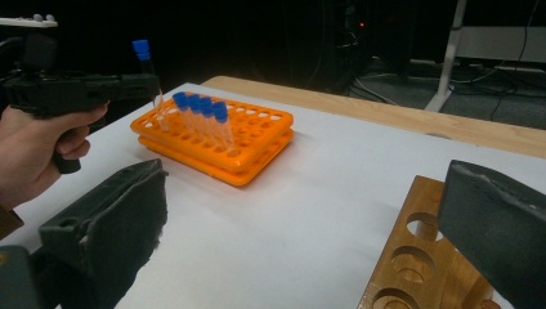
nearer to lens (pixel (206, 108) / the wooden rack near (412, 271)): the wooden rack near (412, 271)
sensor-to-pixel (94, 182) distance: 16 in
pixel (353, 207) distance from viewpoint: 12 in
